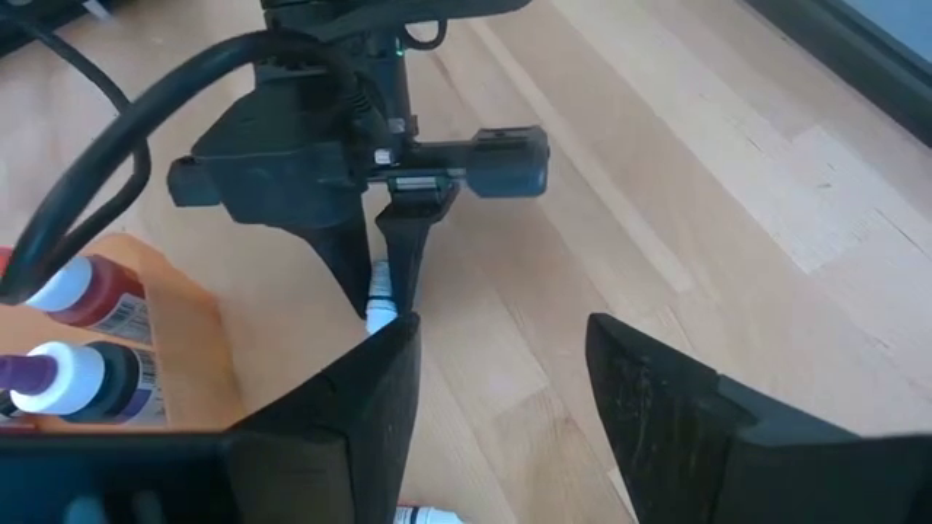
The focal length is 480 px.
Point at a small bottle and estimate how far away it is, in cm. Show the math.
Pixel: (92, 297)
Edges: (86, 328), (103, 258)
Size in pixels = √((103 − 86)² + (328 − 258)²) = 72 px
Physical size ≈ 3.3 cm
Distance from the camera = focal length × physical size / size in pixels = 480 × 3.3 / 72 = 22.0 cm
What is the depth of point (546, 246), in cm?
26.9
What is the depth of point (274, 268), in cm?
29.5
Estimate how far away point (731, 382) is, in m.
0.07
